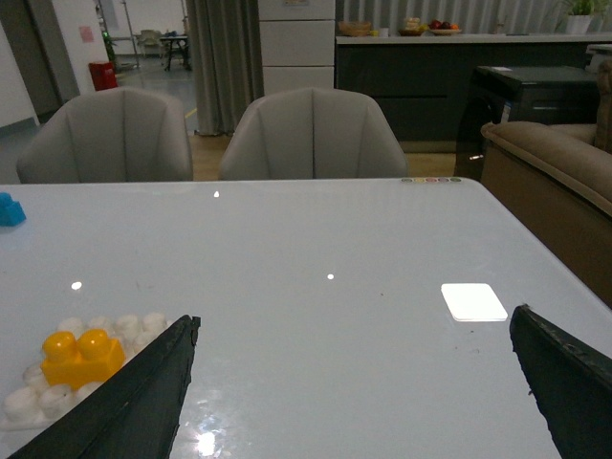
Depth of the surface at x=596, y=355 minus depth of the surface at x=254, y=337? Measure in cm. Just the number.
-38.5
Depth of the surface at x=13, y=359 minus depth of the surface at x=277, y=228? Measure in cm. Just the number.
-27.1
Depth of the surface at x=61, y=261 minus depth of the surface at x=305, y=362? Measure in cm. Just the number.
19.0
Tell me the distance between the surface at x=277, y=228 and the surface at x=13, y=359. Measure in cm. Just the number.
42.3
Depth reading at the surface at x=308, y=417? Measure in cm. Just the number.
36.7
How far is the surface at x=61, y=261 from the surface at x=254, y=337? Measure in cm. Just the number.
38.0
